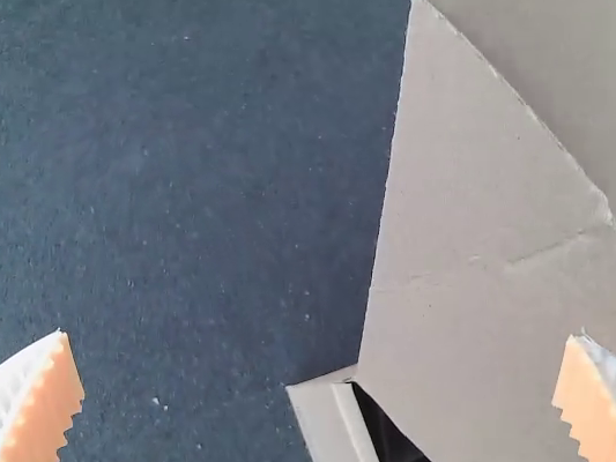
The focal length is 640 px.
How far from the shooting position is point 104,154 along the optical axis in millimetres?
283

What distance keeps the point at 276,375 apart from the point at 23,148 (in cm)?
16.0

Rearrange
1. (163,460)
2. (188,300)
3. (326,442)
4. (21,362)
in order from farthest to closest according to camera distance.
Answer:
(188,300) → (163,460) → (326,442) → (21,362)

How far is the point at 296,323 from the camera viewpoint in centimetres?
28.3

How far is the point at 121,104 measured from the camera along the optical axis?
0.291 meters

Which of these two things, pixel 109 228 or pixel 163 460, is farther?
pixel 109 228

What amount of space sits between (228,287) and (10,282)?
101 millimetres

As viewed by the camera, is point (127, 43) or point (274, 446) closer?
point (274, 446)

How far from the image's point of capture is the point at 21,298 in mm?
257

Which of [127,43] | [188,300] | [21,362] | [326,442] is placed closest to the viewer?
[21,362]

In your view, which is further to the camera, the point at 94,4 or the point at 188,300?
the point at 94,4

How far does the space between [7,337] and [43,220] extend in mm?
57

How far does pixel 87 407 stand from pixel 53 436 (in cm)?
15.2

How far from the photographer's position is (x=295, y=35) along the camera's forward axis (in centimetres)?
32.2

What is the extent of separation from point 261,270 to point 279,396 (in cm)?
5.7

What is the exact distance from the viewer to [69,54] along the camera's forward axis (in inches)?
11.48

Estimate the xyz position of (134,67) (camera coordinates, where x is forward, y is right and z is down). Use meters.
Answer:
(0.297, -0.086, -0.081)

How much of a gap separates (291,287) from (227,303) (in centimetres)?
3.0

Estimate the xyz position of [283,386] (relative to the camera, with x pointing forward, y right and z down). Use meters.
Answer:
(0.275, -0.011, 0.068)

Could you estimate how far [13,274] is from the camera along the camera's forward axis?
0.259 meters

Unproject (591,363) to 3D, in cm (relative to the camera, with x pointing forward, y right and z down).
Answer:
(11.0, 5.5, 2.5)

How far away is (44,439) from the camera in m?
0.106

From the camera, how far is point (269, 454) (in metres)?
0.265
